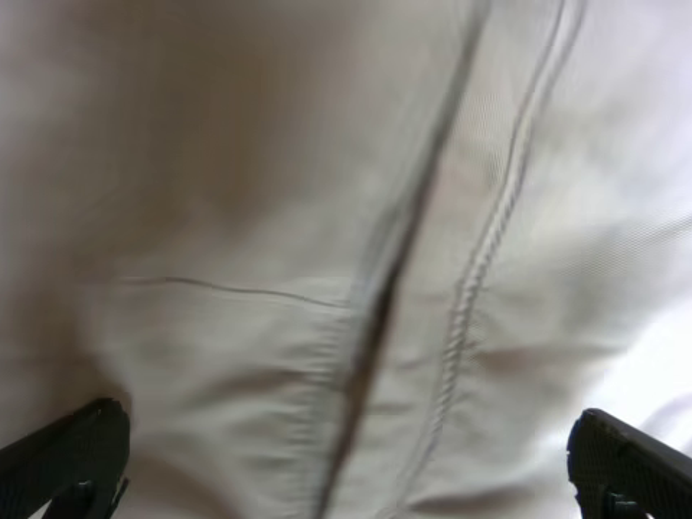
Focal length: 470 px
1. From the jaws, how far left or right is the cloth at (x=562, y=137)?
About 2.1 inches right, I think.
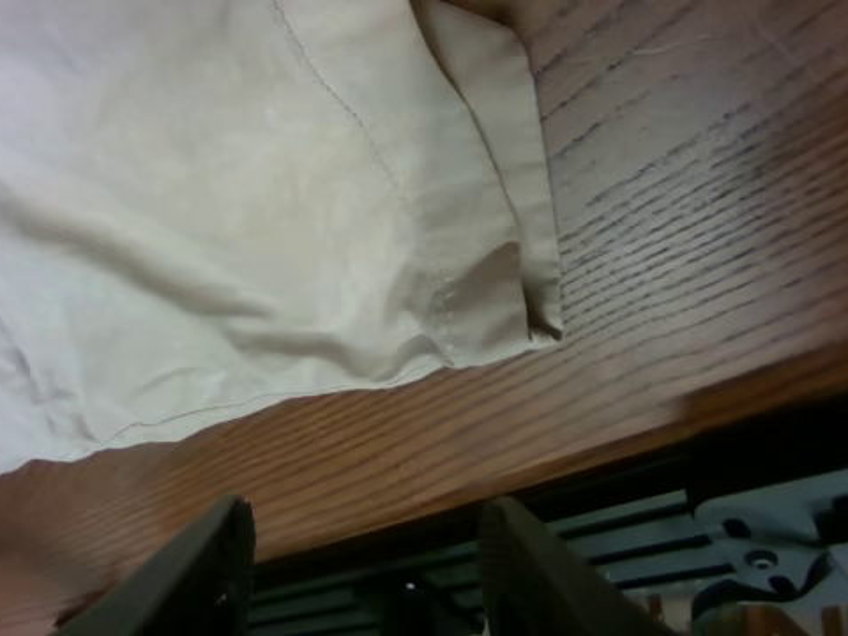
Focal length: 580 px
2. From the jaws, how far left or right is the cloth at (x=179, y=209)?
About 2.5 inches left, I think.
